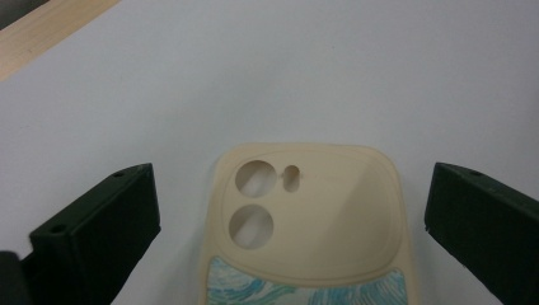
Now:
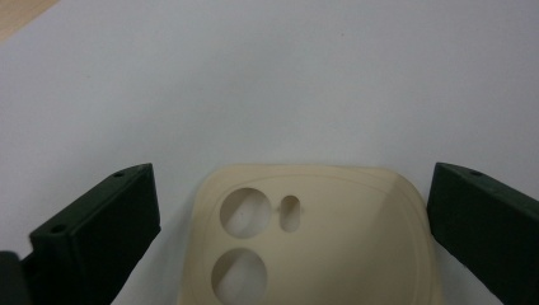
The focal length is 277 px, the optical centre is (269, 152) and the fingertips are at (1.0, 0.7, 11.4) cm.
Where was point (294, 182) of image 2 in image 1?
[295, 155]
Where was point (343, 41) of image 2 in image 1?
[335, 52]
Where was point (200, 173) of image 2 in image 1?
[217, 151]
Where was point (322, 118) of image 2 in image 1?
[318, 110]
